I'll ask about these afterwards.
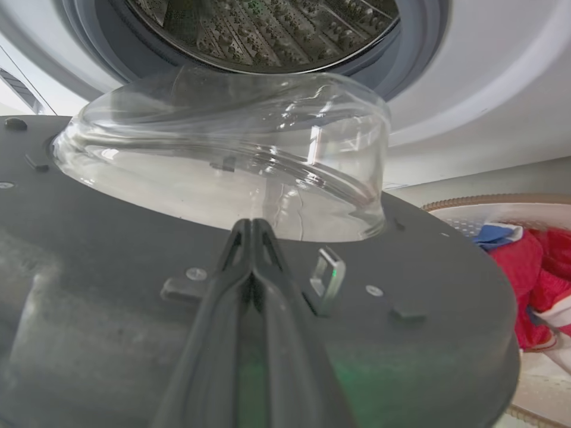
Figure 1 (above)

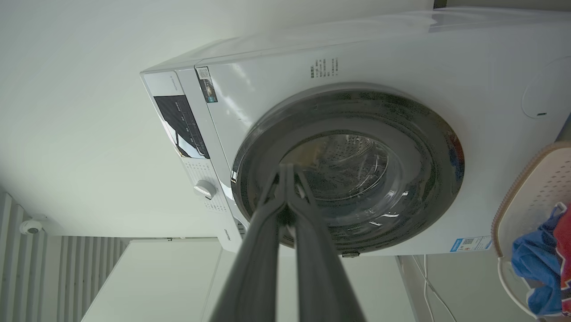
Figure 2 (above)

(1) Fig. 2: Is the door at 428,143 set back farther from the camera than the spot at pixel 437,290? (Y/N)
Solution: N
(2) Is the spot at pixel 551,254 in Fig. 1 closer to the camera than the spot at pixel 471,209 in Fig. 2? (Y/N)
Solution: Y
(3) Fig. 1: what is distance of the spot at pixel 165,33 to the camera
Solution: 38 cm
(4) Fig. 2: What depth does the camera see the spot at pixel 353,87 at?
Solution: 35 cm
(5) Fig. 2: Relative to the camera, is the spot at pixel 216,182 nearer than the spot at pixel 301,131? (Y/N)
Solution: N
